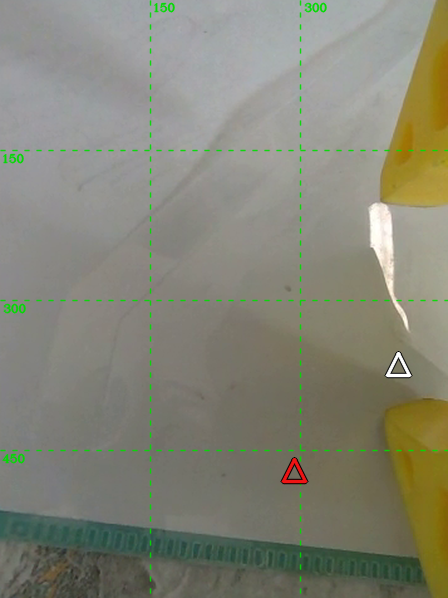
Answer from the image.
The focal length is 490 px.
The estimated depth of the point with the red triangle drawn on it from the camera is 3.2 inches.
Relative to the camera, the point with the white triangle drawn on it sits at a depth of 3.7 inches.
